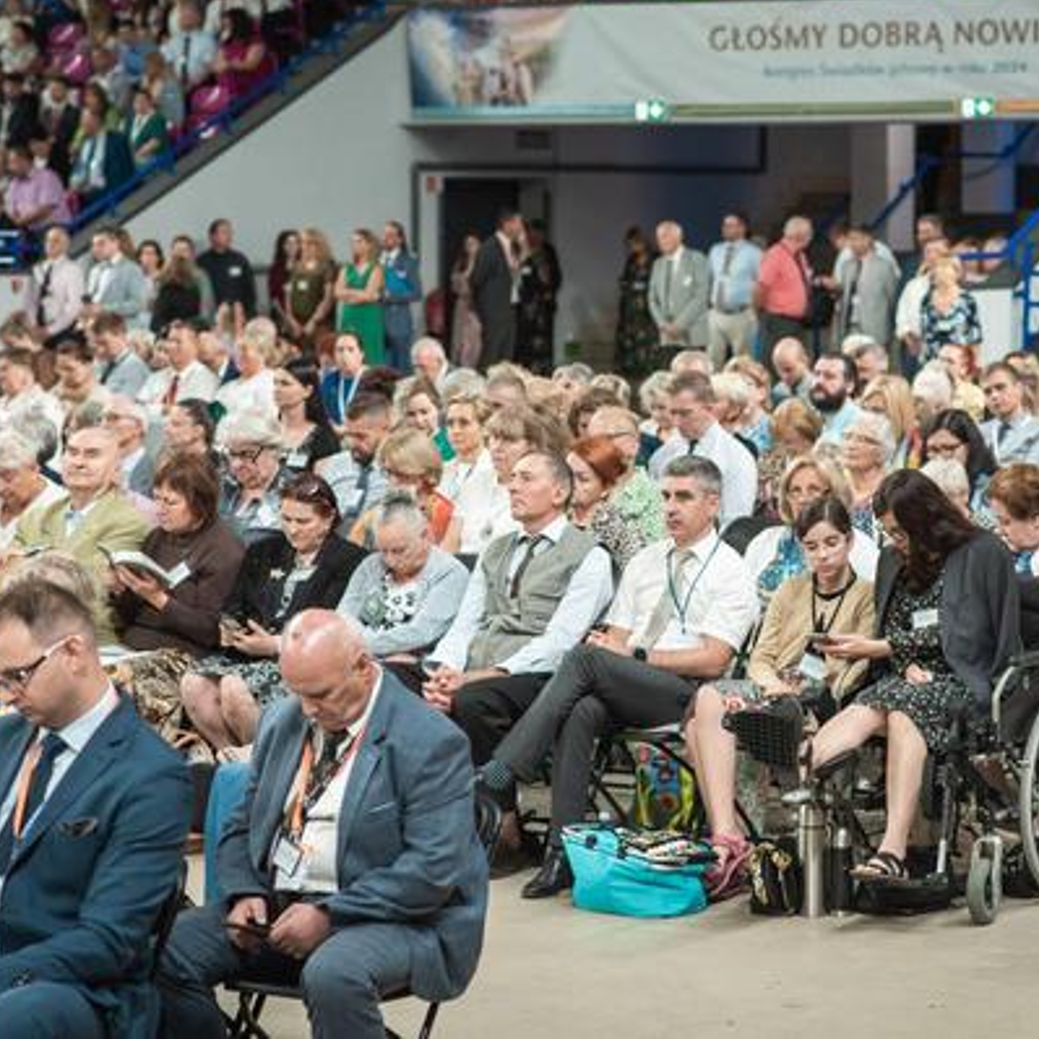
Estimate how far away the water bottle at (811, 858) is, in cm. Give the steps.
Edge pixels: (810, 798), (816, 918)
True size ≈ 33.8 cm
Apparent size = √((816 - 810)² + (918 - 798)²) = 120 px
Focal length ≈ 2750 px
Distance = focal length · true size / apparent size = 2750 · 33.8 / 120 = 774.6 cm
